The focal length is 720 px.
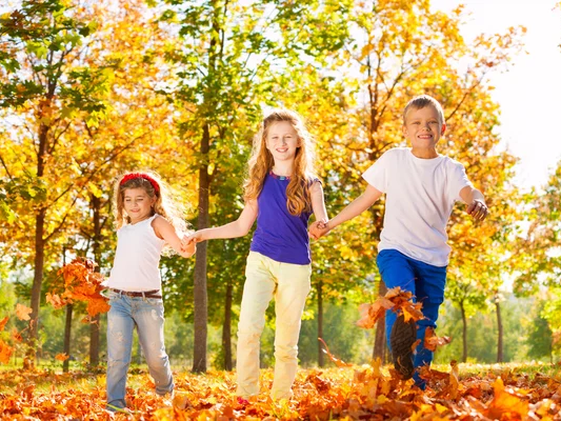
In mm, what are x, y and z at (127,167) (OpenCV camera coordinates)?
(-3615, -1010, 17081)

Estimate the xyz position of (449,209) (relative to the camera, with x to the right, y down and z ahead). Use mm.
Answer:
(1280, -4, 5454)

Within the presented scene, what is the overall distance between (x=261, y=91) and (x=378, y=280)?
7348mm

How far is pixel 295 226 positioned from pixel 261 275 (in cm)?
46

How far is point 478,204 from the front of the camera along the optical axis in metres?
4.70

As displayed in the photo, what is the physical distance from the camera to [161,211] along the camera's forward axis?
245 inches

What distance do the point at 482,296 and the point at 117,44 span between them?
19.5 meters

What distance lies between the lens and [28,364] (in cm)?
1475

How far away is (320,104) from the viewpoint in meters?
14.9

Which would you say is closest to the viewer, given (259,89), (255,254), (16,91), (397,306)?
(397,306)

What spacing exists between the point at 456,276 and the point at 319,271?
209 inches

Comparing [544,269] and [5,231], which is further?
[544,269]

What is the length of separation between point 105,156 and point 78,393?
399 inches

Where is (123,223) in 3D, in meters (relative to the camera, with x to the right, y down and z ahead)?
(-1.37, 0.11, 6.30)

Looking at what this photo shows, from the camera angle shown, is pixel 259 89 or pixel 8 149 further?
pixel 8 149

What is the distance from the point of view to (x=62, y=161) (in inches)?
615

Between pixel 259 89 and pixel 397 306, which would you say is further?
pixel 259 89

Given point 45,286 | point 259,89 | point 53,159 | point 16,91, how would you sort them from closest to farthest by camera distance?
1. point 16,91
2. point 259,89
3. point 53,159
4. point 45,286

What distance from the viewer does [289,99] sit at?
538 inches

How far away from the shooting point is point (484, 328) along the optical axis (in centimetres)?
6563

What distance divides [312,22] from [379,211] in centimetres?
440

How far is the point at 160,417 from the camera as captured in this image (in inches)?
162

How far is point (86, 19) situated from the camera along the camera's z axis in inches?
630
